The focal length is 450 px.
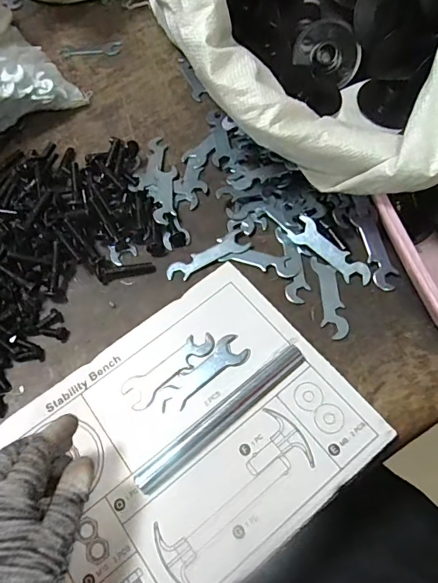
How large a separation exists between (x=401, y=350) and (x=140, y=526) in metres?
0.27

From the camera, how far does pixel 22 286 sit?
0.46m

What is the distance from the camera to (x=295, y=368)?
398mm

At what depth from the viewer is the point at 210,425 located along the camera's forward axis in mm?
386

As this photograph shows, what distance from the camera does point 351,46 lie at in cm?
48.5

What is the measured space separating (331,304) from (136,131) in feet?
1.13

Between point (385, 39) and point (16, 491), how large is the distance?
53.2 centimetres

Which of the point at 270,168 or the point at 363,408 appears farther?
the point at 270,168

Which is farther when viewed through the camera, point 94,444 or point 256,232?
point 256,232

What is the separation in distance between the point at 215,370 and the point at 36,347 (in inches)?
7.11

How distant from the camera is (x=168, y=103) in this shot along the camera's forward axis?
60.7 cm

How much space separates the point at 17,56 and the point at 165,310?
1.341 feet

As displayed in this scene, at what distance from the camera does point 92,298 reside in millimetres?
466

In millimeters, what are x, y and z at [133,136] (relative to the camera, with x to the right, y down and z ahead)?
(-110, -201, 582)

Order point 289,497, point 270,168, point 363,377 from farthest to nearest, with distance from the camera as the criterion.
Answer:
1. point 270,168
2. point 363,377
3. point 289,497

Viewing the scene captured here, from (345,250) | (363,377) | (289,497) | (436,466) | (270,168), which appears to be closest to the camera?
(289,497)

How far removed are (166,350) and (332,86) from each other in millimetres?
337

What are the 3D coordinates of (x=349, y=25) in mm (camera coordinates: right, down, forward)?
(137, -281, 473)

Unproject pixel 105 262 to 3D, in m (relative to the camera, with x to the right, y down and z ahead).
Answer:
(-0.123, -0.032, 0.486)

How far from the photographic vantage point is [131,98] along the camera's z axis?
62.1cm

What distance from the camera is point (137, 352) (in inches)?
16.63

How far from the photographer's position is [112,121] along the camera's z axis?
602 millimetres
